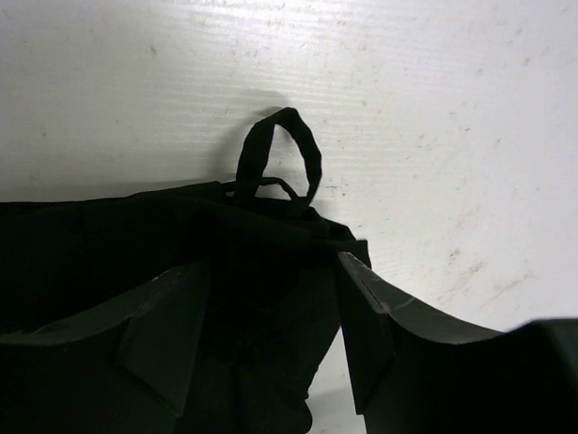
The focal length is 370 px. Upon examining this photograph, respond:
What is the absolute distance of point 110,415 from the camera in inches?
2.74

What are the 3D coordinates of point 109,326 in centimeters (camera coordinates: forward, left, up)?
(7.2, 3.5, -2.1)

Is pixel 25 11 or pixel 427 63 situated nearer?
pixel 25 11

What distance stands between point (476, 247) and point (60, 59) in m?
0.262

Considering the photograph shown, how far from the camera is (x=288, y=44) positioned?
0.155m

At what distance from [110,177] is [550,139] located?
264 mm

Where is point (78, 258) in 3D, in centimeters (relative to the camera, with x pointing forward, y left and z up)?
(14.5, 8.3, -1.6)

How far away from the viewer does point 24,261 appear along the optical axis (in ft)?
0.463

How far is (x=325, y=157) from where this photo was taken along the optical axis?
185 mm

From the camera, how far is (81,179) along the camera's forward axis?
0.489 ft

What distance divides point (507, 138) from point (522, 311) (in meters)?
0.179

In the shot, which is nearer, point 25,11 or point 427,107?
point 25,11

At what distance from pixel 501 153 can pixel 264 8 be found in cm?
17.1

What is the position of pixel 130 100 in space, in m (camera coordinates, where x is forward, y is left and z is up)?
(0.143, 0.062, 0.045)

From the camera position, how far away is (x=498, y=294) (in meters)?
0.296

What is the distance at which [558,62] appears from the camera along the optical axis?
0.213 m

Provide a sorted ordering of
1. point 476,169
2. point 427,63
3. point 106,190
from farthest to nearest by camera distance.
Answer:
point 476,169, point 427,63, point 106,190

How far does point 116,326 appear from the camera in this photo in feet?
0.235

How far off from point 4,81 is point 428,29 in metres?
0.177

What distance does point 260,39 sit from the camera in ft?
0.494

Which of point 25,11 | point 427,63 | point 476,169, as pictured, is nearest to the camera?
point 25,11

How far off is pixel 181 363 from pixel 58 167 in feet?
0.304
